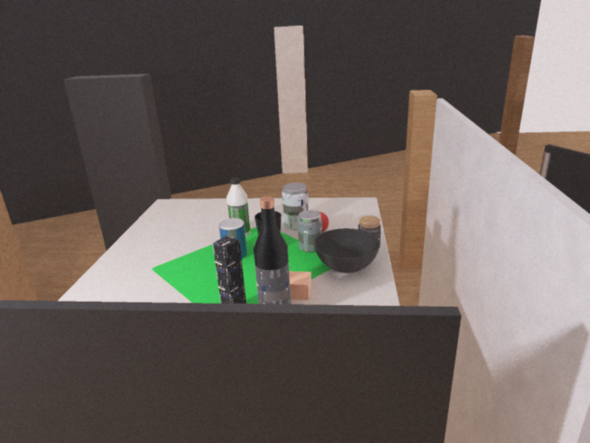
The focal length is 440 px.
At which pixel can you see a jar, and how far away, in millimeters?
(309,229), 1296 millimeters

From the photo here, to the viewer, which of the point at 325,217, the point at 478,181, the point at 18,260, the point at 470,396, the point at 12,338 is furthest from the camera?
the point at 18,260

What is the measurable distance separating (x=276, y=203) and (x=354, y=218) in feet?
1.065

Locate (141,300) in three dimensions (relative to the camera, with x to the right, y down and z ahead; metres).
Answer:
(-0.395, 0.204, 1.140)

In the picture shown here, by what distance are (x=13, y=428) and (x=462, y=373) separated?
1067 millimetres

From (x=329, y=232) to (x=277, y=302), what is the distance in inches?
14.31

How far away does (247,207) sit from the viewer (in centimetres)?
142.1

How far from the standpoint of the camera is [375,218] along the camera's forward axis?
1.309 metres

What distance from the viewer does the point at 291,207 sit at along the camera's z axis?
144.0cm

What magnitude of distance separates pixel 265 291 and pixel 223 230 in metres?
0.338

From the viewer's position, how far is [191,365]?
25.55 inches

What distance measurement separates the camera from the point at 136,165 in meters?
2.274

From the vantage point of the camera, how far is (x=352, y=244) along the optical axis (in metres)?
1.304

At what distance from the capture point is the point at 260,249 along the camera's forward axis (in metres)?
0.949

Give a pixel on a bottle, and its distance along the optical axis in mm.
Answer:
(271,259), 947 mm

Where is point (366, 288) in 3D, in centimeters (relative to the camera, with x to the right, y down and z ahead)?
(18.6, 17.3, 114.7)

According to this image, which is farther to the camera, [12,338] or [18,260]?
[18,260]

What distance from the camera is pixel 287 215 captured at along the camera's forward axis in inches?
57.60

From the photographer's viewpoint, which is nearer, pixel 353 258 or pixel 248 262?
pixel 353 258

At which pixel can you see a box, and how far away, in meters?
(229, 270), 1.003 meters
